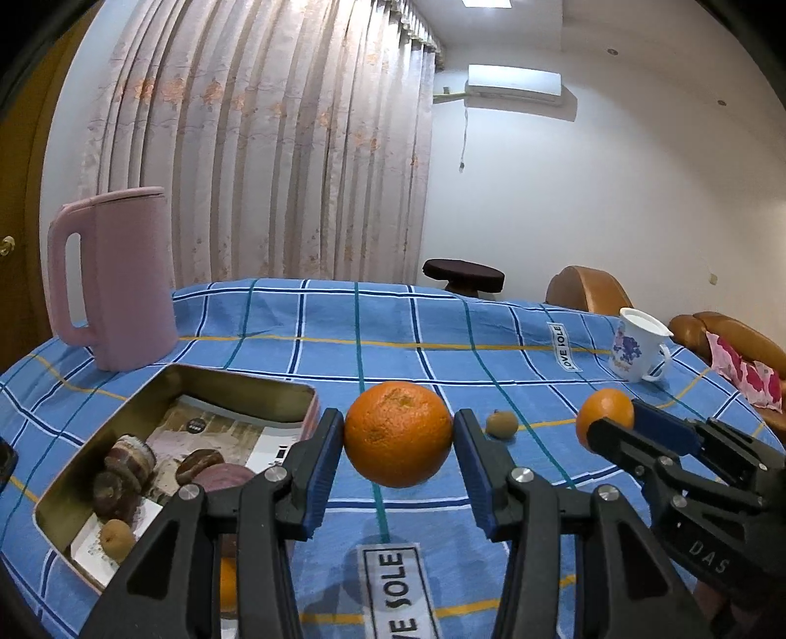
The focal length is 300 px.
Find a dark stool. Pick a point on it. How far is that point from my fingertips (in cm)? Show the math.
Where the fingertips would meet: at (395, 417), depth ≈ 13.1 cm
Dark stool: at (467, 278), depth ≈ 204.0 cm
Forward = object depth − fingertip depth = 204.0 − 13.1 = 190.9 cm
Right of the fingertips ≈ 50.2 cm
Down from the fingertips ≈ -45.5 cm
Distance = √(forward² + right² + down²) = √(190.9² + 50.2² + (-45.5)²) = 202.6 cm
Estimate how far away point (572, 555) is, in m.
0.135
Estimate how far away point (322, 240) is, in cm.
147.8
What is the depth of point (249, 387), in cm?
22.3
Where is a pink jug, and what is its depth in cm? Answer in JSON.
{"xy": [140, 316], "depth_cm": 26.3}
